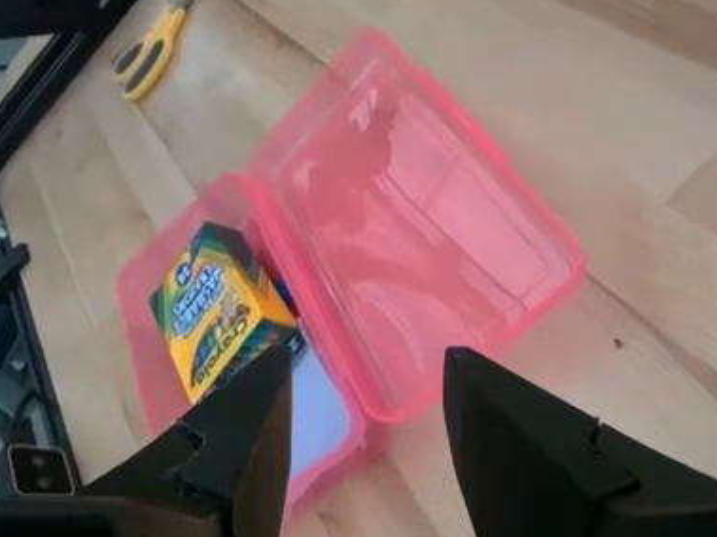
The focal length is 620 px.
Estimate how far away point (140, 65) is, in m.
0.610
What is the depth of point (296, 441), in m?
0.331
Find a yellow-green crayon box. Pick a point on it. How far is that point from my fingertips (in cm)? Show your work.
Where the fingertips would meet: pixel (378, 370), depth ≈ 10.9 cm
Yellow-green crayon box: pixel (220, 307), depth ≈ 36.4 cm
Forward = object depth - fingertip depth = 36.4 - 10.9 = 25.5 cm
Right of the fingertips ≈ -6.9 cm
Down from the fingertips ≈ 0.6 cm
Distance = √(forward² + right² + down²) = √(25.5² + (-6.9)² + 0.6²) = 26.4 cm
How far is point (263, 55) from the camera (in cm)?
50.7
